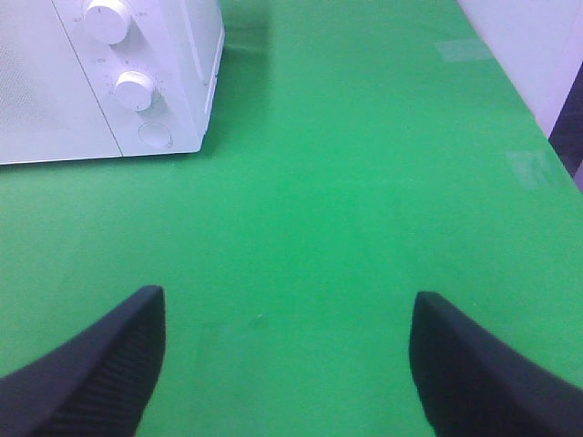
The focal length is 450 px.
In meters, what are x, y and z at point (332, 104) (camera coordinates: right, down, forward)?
(0.052, -0.126, 0.585)

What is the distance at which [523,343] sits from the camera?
13.81 inches

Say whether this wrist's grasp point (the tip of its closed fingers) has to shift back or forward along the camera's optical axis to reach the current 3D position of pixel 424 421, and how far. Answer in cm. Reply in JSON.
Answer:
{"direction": "forward", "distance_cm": 19.9}

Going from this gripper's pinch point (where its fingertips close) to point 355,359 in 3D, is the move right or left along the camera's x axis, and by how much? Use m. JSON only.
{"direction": "right", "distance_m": 0.049}

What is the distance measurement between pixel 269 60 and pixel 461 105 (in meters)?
0.28

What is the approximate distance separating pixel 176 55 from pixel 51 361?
1.335 feet

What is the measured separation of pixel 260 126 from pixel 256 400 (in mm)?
333

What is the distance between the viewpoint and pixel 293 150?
1.741 ft

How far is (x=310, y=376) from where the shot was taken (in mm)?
349

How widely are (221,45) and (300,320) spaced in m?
0.46

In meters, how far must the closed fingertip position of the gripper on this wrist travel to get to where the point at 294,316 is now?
0.27

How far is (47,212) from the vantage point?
50.1 centimetres

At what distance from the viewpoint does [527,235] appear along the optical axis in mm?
419

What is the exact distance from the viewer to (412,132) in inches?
20.96

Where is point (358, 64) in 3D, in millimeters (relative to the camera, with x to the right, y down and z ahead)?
(93, -194, 643)

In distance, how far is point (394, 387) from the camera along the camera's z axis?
1.106 feet

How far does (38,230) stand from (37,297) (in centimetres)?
8.8

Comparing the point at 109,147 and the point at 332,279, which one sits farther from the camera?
the point at 109,147

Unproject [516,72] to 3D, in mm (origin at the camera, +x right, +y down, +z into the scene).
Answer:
(292, -169, 598)

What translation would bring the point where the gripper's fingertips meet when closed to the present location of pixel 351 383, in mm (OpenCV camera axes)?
(44, 104, 222)

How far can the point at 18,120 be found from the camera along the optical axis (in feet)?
1.58

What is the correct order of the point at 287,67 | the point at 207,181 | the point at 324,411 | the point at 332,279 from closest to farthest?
the point at 324,411, the point at 332,279, the point at 207,181, the point at 287,67

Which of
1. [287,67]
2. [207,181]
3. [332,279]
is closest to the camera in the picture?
[332,279]

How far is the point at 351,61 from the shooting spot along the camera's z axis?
650mm

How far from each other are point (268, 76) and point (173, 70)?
218 millimetres

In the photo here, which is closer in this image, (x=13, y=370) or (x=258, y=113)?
(x=13, y=370)

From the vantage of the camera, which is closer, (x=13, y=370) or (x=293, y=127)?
(x=13, y=370)
